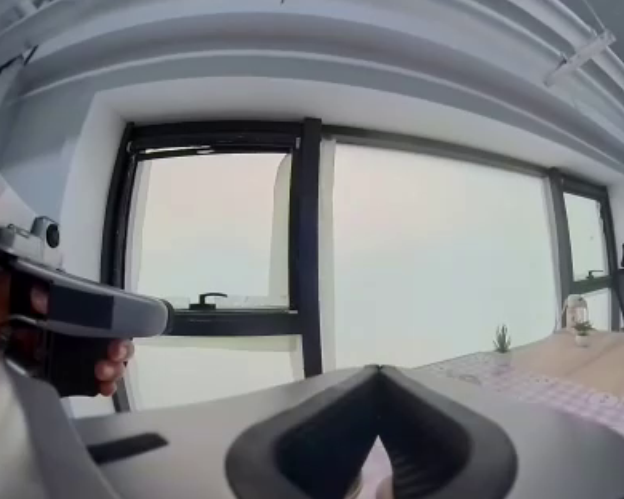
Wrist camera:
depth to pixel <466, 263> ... 1119mm
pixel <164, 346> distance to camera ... 1022mm
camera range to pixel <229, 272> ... 1095mm
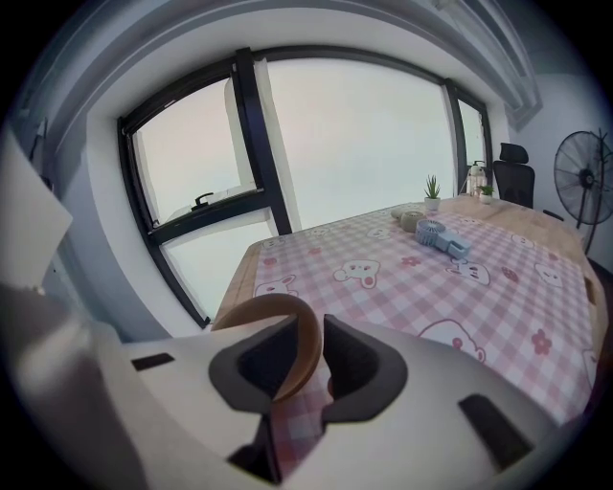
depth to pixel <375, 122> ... 727mm
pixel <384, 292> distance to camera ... 196mm
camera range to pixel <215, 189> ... 733mm
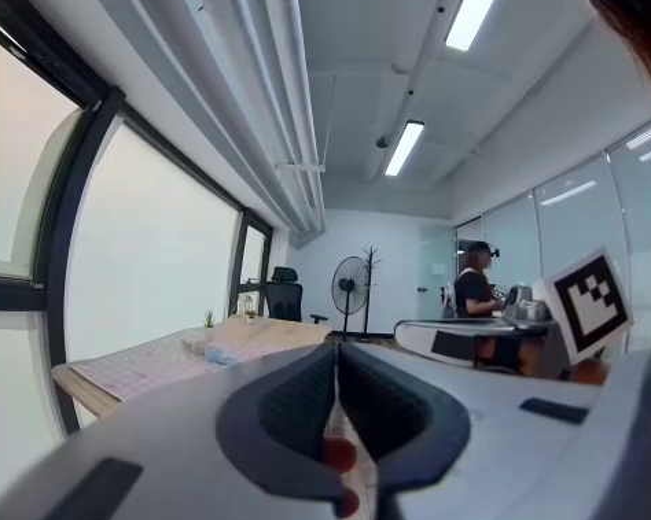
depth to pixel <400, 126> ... 2518mm
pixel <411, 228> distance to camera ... 4068mm
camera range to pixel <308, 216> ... 3248mm
